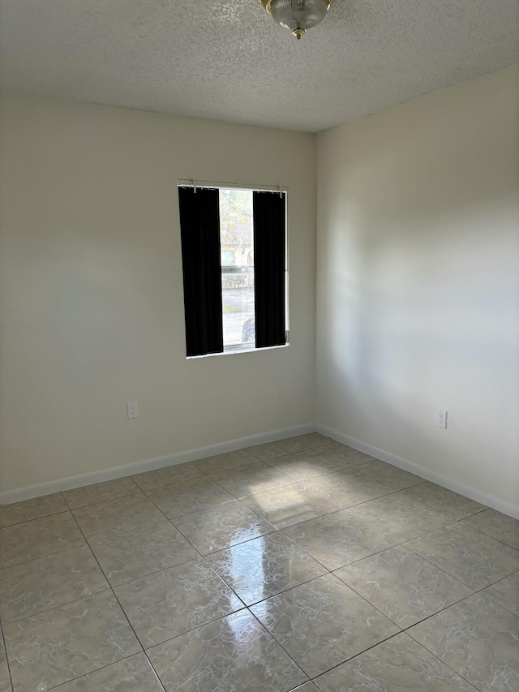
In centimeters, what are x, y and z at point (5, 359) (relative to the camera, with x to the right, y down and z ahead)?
(-155, 8, 305)

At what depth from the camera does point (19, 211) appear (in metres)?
3.01

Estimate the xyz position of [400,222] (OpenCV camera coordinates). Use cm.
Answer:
(96, -84, 340)

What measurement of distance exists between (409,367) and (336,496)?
1016 mm

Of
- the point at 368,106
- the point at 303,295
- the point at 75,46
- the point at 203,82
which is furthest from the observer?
the point at 303,295

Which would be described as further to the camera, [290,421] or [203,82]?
[290,421]

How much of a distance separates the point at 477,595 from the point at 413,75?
8.74 feet

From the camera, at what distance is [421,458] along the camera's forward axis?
343 centimetres

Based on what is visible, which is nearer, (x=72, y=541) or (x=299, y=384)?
(x=72, y=541)

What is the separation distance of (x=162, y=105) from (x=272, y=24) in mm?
1260

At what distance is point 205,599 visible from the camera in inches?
87.6

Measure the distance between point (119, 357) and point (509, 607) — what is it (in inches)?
103

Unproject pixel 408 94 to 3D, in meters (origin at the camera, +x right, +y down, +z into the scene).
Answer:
(0.92, -1.56, 3.09)

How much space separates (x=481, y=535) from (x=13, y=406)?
2.83 meters

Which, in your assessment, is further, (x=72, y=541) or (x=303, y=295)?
(x=303, y=295)

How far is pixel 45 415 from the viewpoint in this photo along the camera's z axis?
3217mm

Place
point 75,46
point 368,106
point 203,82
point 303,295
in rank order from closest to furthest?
point 75,46
point 203,82
point 368,106
point 303,295

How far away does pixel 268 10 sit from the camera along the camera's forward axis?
1927 millimetres

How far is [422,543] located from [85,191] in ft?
9.45

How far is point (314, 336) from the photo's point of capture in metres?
4.32

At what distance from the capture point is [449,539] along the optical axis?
8.72 feet

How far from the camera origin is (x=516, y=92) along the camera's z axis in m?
2.63

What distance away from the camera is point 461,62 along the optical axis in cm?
260
